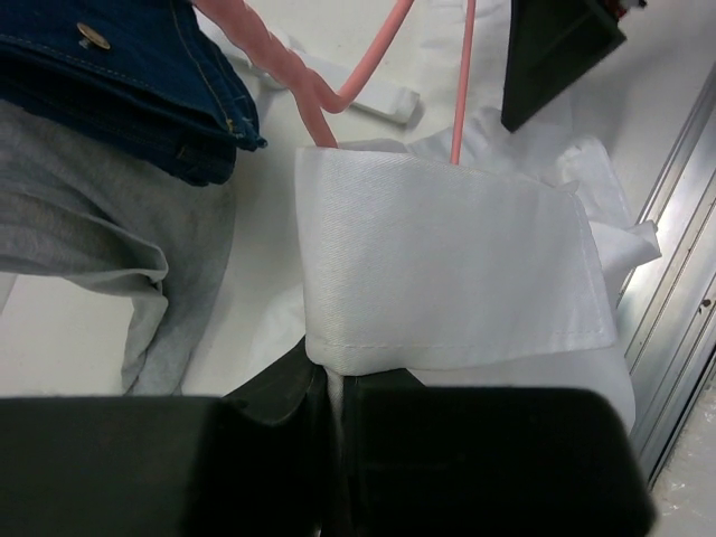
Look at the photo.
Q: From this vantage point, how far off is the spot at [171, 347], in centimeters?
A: Somewhere near 47.9cm.
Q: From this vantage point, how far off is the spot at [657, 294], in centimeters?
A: Somewhere near 33.0cm.
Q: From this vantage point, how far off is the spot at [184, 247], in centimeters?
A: Somewhere near 47.7cm.
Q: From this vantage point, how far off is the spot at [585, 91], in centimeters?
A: Somewhere near 36.0cm.
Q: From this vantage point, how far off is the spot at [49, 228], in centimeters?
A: Somewhere near 30.6cm.
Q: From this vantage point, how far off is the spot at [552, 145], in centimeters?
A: Somewhere near 33.4cm.
